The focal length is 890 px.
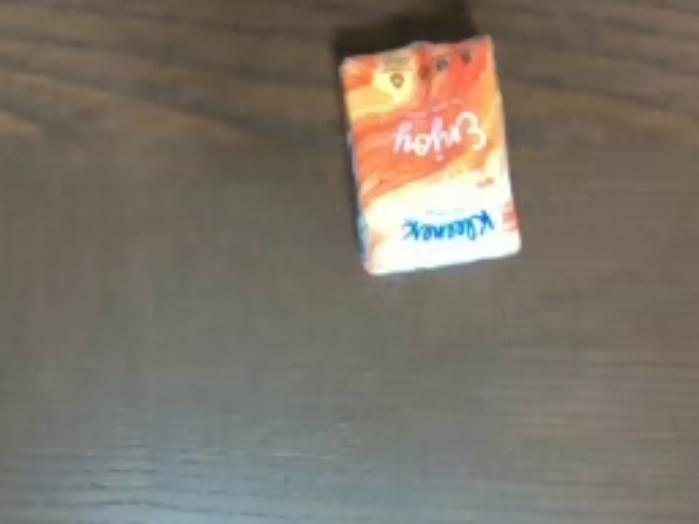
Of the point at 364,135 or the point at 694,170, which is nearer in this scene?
the point at 364,135

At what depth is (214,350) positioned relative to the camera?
0.320 metres

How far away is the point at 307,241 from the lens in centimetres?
32.5

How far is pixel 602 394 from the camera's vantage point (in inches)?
12.93

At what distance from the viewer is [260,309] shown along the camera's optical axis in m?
0.322

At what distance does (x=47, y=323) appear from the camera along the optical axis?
31.7 cm

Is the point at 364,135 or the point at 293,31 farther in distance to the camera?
the point at 293,31

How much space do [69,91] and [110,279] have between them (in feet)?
0.227

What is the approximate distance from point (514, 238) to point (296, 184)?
8.2 centimetres

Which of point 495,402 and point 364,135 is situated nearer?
point 364,135

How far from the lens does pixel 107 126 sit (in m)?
0.322

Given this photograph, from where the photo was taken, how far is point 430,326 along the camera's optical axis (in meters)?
0.326

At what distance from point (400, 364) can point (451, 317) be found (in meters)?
0.026

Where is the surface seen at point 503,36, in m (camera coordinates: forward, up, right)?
(0.334, 0.082, 0.056)

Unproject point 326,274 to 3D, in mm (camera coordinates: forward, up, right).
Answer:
(324, -5, -9)

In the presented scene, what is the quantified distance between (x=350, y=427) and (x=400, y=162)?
98 mm

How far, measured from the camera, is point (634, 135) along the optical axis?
1.098ft

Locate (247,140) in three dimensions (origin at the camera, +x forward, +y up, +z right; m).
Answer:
(0.325, 0.043, -0.037)

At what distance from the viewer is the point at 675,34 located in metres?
0.338

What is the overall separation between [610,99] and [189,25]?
156 mm
